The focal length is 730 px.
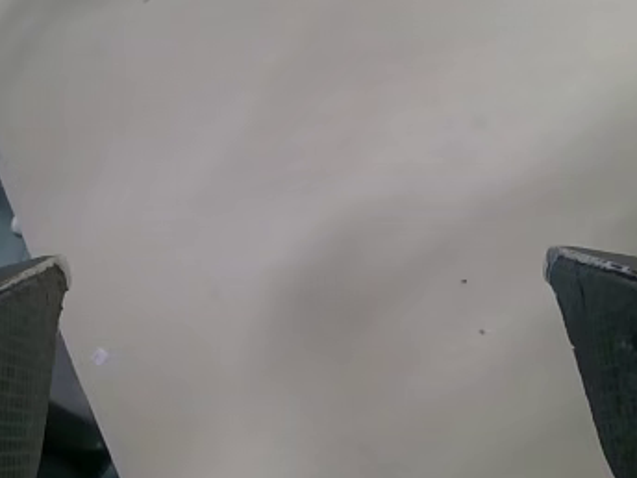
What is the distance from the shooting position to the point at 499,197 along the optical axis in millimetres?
157

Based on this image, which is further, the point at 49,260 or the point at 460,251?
the point at 460,251

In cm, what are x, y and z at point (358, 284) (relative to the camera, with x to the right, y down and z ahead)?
(0.9, 1.0, 16.2)

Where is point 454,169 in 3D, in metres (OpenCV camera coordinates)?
(0.030, -0.016, 0.165)

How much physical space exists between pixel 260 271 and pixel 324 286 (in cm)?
1.9

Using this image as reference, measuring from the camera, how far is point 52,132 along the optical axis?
23.8 cm

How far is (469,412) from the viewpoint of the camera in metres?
0.138

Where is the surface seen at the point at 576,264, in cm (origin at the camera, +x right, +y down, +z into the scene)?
(3.4, 0.3, 9.7)

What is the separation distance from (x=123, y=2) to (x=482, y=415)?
19.2 cm

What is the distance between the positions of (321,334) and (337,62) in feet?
0.254

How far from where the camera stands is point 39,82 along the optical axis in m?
0.254

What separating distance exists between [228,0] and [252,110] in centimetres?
4.8

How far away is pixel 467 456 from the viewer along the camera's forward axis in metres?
0.134

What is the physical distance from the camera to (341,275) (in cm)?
16.5

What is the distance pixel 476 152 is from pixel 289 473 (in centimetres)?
8.1

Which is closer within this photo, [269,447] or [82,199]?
[269,447]

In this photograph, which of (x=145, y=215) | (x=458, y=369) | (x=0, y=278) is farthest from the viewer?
(x=145, y=215)

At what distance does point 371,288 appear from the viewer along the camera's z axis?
16.0 centimetres

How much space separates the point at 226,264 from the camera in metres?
0.181

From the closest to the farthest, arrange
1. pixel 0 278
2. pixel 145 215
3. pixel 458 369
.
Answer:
pixel 0 278
pixel 458 369
pixel 145 215

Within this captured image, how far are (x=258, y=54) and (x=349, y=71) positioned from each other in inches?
1.29

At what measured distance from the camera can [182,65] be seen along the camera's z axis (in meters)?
0.222

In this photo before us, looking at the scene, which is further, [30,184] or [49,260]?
[30,184]
